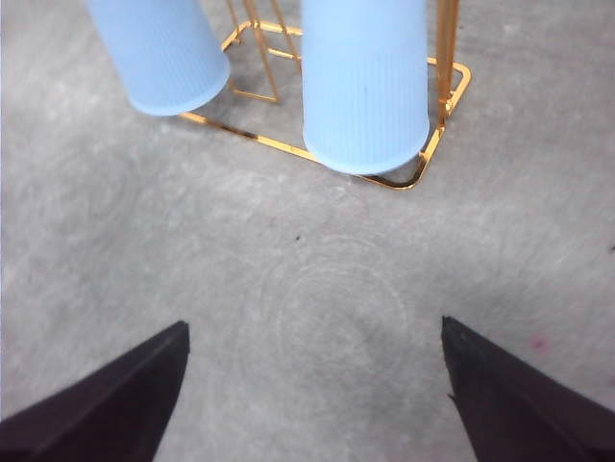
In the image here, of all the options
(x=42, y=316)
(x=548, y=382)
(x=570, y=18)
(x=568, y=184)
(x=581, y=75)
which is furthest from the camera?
(x=570, y=18)

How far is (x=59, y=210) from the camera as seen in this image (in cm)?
35.8

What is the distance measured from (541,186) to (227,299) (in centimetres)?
22.1

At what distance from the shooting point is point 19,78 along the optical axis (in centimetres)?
46.5

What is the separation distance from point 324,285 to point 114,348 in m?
0.14

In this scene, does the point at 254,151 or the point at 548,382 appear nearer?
the point at 548,382

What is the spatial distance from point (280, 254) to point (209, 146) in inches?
4.92

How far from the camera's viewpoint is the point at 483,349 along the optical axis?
0.10m

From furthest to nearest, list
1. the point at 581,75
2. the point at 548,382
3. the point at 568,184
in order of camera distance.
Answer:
the point at 581,75
the point at 568,184
the point at 548,382

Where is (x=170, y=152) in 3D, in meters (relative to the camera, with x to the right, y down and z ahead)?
(-0.123, -0.065, 0.368)

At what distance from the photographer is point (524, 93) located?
33.0cm

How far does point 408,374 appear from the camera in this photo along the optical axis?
24.5 centimetres

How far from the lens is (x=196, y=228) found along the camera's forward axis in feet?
1.06

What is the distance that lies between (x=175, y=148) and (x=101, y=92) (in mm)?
125

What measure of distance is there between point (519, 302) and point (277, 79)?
270 mm

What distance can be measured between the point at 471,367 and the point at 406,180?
218 millimetres

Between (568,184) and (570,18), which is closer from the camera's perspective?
(568,184)

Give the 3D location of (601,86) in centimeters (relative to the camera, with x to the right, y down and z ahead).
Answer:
(21.0, -10.6, 32.1)

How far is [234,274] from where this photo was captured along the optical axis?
0.30 metres

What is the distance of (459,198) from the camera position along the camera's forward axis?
29.6 centimetres

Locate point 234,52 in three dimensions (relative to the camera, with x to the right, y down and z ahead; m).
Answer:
(-0.078, -0.171, 0.420)

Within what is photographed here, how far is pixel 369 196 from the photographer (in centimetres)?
31.0
